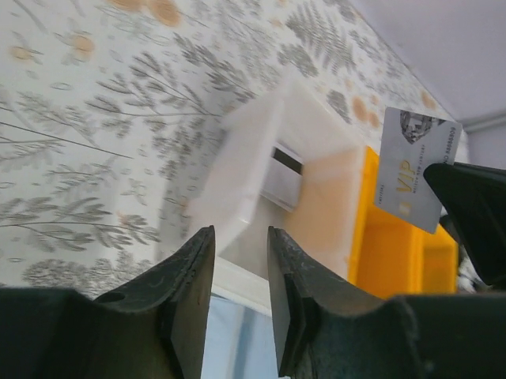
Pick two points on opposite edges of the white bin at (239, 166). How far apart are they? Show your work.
Physical size ~ 18.0 cm
Edge pixels: (242, 303), (323, 102)
Apparent size = sqrt((323 - 242)**2 + (303 - 102)**2) = 217 px
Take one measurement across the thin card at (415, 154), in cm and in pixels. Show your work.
Physical size ~ 7.6 cm
Edge pixels: (400, 217), (425, 115)
Apparent size = sqrt((425 - 400)**2 + (217 - 115)**2) = 105 px
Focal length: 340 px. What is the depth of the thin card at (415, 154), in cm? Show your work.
Depth = focal length * physical size / apparent size = 340 * 7.6 / 105 = 24.6 cm
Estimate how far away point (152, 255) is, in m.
0.25
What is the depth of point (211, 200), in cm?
26.3
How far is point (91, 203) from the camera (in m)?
0.23
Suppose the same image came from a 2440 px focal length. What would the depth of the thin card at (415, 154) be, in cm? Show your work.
Depth = focal length * physical size / apparent size = 2440 * 7.6 / 105 = 176.6 cm
